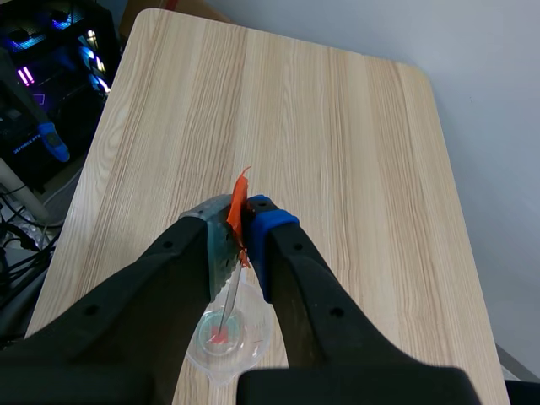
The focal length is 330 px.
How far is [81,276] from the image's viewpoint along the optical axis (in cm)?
39.4

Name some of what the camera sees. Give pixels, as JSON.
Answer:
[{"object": "clear beaker", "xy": [226, 334]}]

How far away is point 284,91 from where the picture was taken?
0.60 m

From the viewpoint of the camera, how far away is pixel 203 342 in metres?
0.39

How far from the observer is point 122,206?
0.44m

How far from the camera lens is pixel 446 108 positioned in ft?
2.41

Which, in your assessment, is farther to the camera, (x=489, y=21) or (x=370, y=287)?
(x=489, y=21)

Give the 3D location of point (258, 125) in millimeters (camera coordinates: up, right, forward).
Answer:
(126, -28, 553)

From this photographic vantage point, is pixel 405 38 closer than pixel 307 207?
No

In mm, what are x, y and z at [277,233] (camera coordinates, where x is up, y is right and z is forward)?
(-10, 1, 99)

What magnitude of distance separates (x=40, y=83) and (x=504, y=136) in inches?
52.85

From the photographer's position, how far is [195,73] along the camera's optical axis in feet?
1.88

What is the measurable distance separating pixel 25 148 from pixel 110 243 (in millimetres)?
872

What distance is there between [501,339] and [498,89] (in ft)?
2.80

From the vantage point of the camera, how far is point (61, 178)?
3.870ft

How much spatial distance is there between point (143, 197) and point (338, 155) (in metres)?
0.32

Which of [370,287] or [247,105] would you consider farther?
[247,105]

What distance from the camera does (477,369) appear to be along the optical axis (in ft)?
1.46
